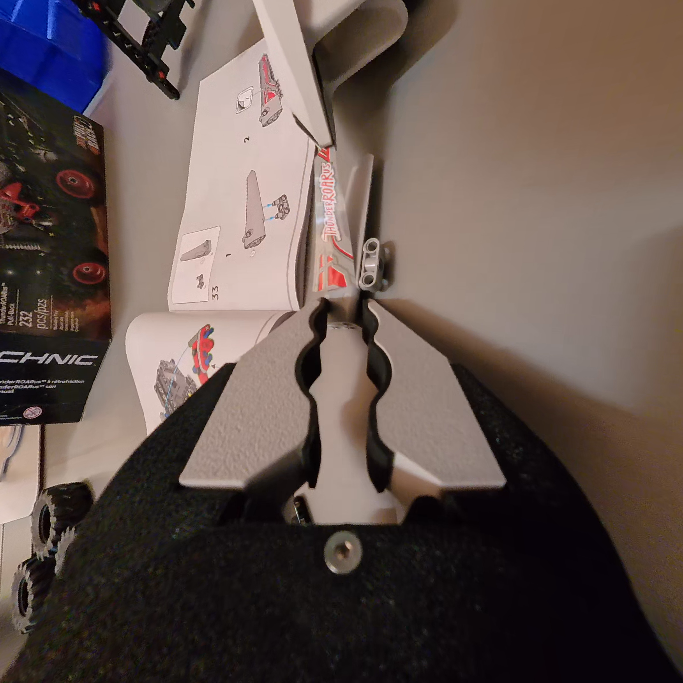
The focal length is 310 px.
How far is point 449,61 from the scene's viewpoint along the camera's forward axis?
144mm

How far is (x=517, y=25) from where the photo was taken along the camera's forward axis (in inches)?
5.08

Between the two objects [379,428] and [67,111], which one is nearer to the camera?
[379,428]

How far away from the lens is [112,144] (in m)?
0.340

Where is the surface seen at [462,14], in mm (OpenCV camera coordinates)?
(56, -152, 142)

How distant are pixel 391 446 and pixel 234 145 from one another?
239 mm

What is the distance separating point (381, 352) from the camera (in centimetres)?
10.2

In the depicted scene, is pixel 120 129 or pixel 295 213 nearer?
pixel 295 213

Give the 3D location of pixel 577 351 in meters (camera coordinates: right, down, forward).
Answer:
(0.082, 0.003, 0.108)

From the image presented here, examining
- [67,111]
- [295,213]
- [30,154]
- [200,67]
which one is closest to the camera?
[295,213]

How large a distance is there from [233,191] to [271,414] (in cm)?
19.3

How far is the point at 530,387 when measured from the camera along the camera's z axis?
0.375 feet

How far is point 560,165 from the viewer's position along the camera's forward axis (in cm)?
11.6

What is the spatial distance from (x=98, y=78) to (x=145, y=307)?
12.72 inches

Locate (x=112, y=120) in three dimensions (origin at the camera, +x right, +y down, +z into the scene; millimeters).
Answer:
(-253, -243, 347)

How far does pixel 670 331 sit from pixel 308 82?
0.507 ft

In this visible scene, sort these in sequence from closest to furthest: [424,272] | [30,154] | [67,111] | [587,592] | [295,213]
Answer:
[587,592] < [424,272] < [295,213] < [30,154] < [67,111]

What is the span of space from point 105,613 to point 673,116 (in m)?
0.189

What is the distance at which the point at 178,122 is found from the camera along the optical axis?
270 millimetres

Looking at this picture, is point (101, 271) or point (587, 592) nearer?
point (587, 592)

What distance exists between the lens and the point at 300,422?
77mm

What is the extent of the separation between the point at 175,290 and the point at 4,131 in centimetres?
22.3

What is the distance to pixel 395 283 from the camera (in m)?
0.148
